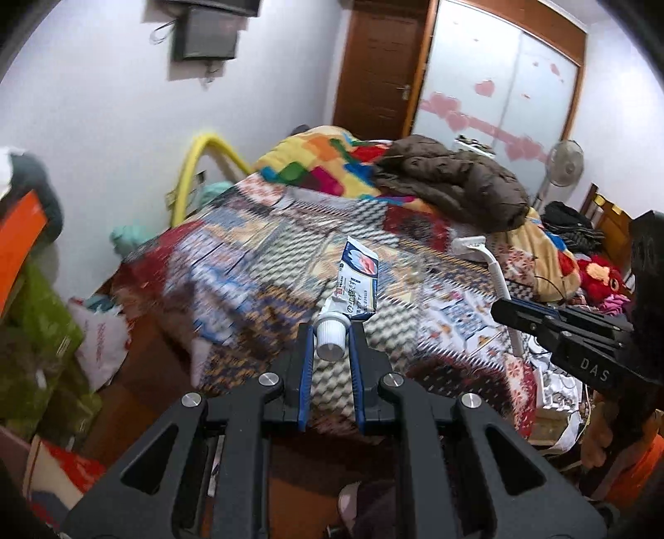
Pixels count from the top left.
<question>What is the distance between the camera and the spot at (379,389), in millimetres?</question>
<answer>That's 75 millimetres.</answer>
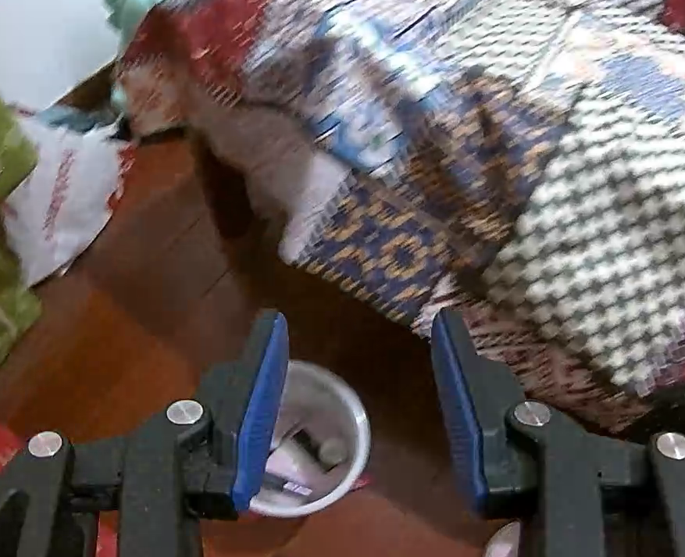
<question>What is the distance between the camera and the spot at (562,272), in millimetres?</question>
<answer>That's 384 millimetres.</answer>
